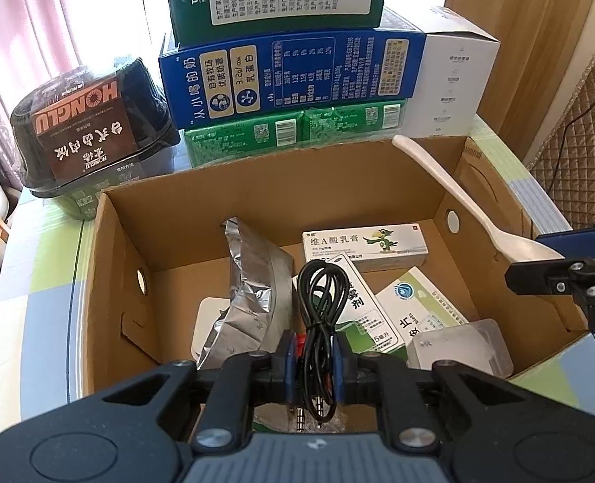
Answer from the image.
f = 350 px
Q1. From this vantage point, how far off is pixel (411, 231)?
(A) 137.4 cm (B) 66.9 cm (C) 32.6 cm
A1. (C)

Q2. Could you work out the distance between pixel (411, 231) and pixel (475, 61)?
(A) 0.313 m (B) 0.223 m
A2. (B)

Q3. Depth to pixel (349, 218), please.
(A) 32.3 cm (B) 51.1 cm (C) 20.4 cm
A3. (A)

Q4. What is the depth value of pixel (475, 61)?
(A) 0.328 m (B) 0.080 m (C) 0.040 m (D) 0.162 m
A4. (A)

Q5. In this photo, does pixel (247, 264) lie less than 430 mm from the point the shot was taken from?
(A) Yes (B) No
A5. (A)

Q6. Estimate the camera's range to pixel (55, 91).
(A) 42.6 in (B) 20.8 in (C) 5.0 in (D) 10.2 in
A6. (D)

